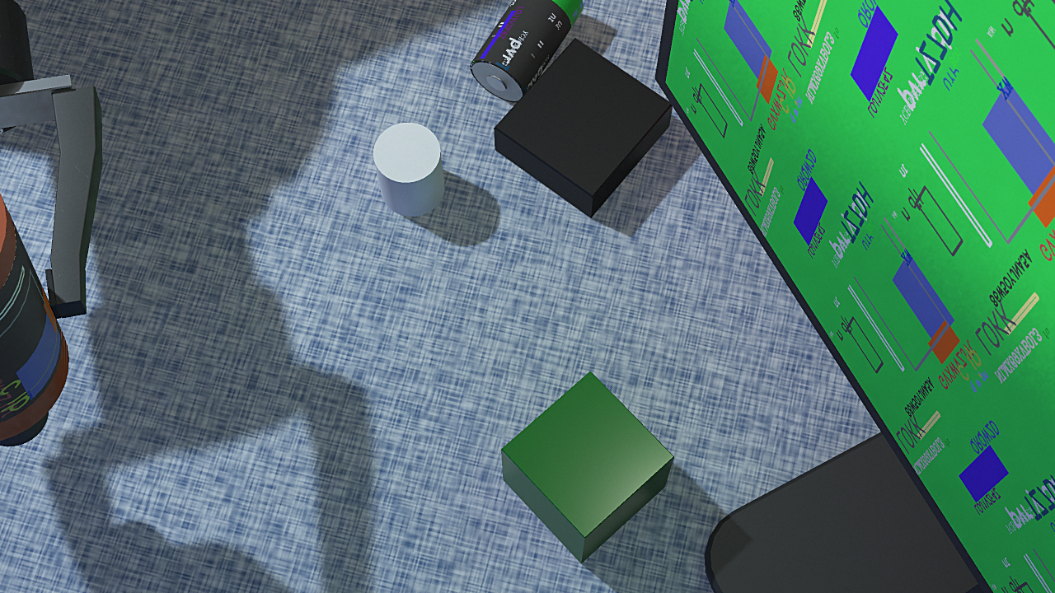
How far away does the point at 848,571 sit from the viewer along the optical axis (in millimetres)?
694

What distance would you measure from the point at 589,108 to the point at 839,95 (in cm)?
24.9

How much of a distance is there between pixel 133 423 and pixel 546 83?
26.2 cm

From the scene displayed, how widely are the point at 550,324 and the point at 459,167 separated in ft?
0.319

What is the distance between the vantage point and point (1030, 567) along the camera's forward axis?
1.846 ft

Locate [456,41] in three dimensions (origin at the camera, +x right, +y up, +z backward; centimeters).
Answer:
(-3.8, 13.4, -80.8)

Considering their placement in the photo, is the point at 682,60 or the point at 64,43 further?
the point at 64,43

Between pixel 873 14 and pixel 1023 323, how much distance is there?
0.108 meters

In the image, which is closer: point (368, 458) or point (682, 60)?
point (682, 60)

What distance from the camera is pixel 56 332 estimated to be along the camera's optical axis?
1.936 feet

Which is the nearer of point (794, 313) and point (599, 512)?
point (599, 512)

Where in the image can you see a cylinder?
(409, 169)

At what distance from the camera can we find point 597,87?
76.8cm

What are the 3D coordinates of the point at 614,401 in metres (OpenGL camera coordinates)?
(0.038, -0.047, -0.678)

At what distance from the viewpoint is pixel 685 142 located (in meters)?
0.786

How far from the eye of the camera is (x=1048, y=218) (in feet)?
1.435

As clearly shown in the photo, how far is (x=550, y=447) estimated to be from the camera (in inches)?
26.40

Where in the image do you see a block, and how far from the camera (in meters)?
(585, 466), 0.667 meters

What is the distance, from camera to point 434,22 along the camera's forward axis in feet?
2.664
